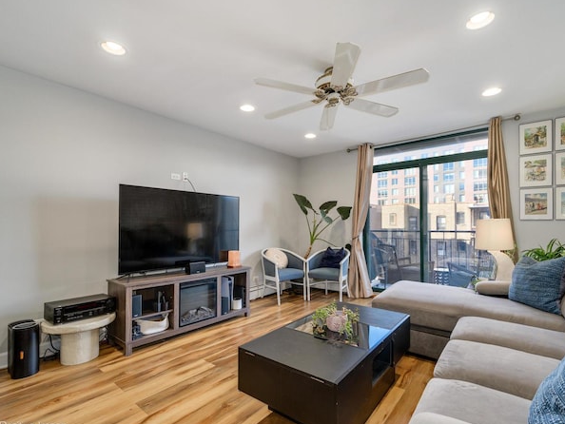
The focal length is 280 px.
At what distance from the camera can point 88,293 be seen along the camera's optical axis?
288 cm

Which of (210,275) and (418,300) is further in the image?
(210,275)

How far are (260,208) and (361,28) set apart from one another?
332 cm

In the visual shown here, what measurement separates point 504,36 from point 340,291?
11.6 ft

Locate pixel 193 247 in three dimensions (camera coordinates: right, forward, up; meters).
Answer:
(-1.10, 3.43, -0.44)

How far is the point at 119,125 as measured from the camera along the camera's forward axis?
3152 millimetres

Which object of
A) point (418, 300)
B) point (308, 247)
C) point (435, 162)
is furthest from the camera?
point (308, 247)

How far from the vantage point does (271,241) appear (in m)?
5.11

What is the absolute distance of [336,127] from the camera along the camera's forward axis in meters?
4.04

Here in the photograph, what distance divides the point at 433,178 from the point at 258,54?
348 centimetres

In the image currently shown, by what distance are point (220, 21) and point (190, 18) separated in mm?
194

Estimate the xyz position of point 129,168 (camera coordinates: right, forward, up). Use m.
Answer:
(-1.77, 3.23, 0.50)

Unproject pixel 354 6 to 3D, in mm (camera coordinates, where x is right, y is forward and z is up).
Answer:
(453, 1784, 1298)

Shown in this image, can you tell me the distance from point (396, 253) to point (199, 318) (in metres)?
3.40

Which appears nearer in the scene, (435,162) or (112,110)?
(112,110)

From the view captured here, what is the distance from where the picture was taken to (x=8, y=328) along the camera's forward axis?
7.63 ft

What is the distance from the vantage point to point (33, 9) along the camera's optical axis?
1.82m

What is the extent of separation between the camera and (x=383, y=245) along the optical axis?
16.4 ft

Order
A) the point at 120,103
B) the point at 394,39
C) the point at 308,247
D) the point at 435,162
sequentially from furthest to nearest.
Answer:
1. the point at 308,247
2. the point at 435,162
3. the point at 120,103
4. the point at 394,39

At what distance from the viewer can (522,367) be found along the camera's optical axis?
1440mm

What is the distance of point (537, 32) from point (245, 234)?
3.92 meters

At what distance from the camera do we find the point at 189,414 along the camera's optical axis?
1.80 metres

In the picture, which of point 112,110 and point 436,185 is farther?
point 436,185
